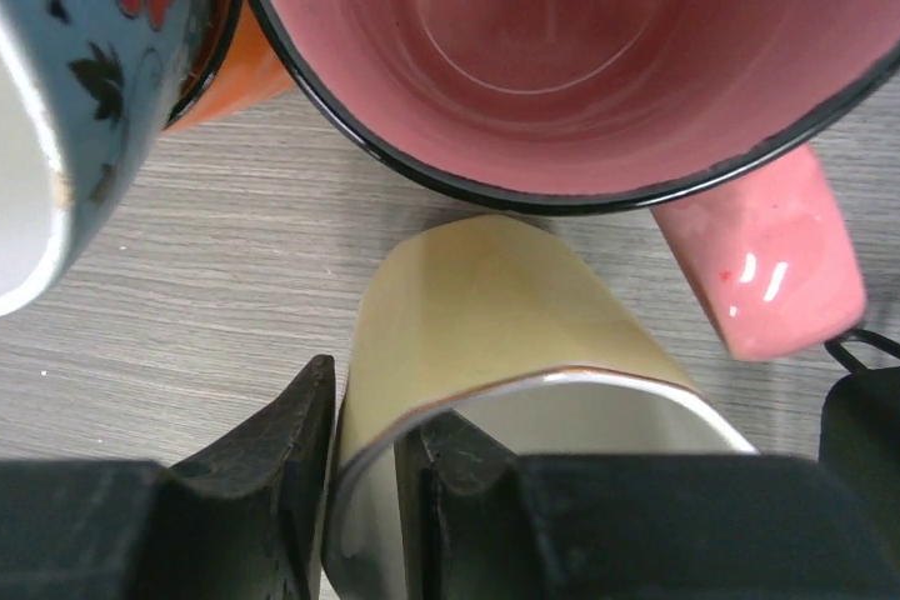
Along the approach direction, how far is the shiny pink cup at pixel (599, 88) past the fingertips?

2.6 inches

Left or right: which way must the jaws travel to line up with the shiny pink cup at pixel (599, 88)?

Right

